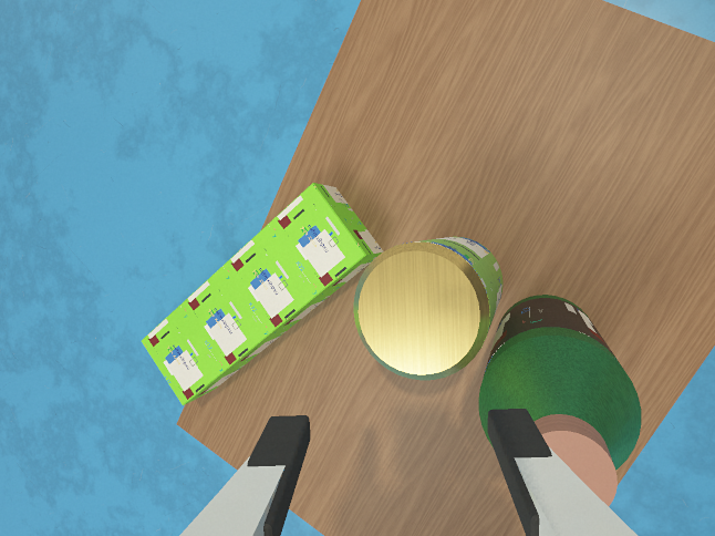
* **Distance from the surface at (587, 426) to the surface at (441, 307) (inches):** 3.0 in
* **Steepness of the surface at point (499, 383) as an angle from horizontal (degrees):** 59°
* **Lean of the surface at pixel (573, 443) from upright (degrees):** 90°
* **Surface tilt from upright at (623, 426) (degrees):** 31°
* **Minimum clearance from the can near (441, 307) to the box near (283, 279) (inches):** 1.0 in
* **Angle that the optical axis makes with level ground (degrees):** 68°
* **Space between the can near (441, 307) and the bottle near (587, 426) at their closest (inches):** 0.3 in
